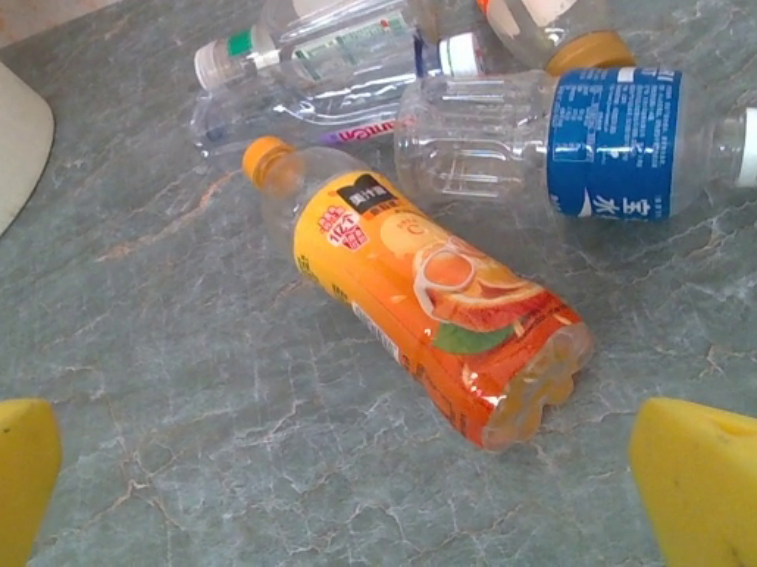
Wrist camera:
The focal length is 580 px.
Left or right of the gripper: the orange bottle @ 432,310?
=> Right
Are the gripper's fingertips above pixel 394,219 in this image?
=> No
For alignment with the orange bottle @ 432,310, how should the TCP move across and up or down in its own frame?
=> Right: 0.034 meters; down: 0.057 meters
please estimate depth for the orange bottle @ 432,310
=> 0.218 meters
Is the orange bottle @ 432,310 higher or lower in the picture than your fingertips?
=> Higher
